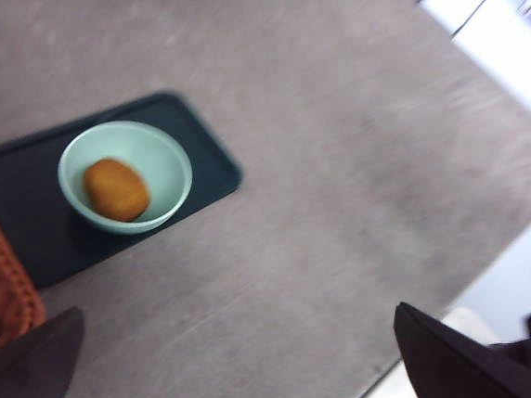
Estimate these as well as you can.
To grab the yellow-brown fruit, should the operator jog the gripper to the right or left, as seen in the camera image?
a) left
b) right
a
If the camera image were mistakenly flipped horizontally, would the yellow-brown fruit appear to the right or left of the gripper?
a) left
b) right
b
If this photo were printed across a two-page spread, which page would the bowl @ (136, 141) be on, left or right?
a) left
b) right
a
